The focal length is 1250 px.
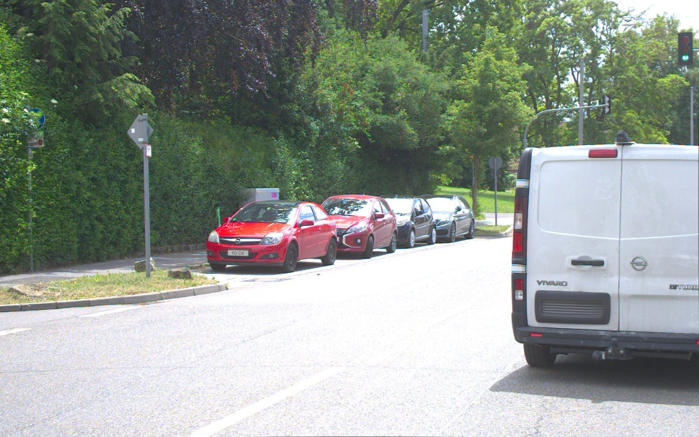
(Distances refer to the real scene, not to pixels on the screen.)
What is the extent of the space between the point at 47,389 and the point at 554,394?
159 inches

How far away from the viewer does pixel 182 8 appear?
27.8 meters

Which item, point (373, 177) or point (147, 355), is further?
point (373, 177)

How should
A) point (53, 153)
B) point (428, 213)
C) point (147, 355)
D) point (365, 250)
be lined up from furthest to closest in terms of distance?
point (428, 213), point (365, 250), point (53, 153), point (147, 355)

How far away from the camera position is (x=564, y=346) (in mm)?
9965

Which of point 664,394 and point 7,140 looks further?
point 7,140

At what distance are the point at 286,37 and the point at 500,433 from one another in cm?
2543

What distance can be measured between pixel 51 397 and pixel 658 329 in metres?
4.70

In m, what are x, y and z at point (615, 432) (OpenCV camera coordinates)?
(1.75, 1.42, 8.15)

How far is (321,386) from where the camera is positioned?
383 inches

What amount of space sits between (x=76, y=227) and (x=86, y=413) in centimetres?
1626

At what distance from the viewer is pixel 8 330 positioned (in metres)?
14.8

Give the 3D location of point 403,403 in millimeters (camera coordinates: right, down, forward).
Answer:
(405, 1361, 9031)

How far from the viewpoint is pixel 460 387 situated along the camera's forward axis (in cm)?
987

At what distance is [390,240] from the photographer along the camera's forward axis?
30840 millimetres

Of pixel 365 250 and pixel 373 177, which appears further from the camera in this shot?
pixel 373 177

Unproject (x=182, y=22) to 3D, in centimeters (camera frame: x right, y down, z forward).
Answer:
(-367, -425, 2788)

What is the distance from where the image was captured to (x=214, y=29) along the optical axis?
28.1 meters

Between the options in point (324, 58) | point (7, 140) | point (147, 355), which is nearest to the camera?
point (147, 355)

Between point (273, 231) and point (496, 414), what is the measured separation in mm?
16095

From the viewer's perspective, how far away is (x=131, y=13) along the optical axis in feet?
82.3

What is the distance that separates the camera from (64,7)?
24763 millimetres

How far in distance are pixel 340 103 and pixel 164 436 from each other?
32.3m
